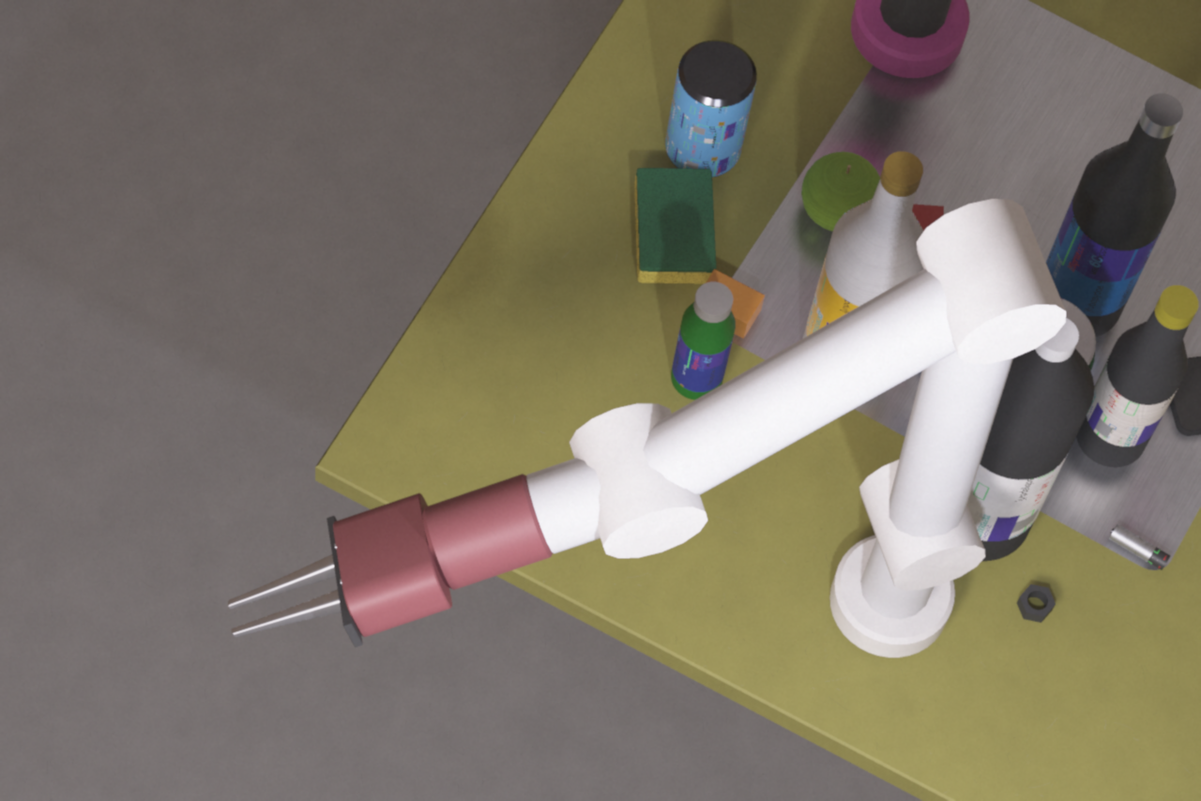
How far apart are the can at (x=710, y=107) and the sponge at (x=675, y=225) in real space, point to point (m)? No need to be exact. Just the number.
0.1
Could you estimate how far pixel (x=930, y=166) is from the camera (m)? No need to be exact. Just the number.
2.6
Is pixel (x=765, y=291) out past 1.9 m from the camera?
Yes
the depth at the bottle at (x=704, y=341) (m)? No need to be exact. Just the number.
2.4
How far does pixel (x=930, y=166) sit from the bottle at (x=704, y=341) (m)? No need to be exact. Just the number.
0.3
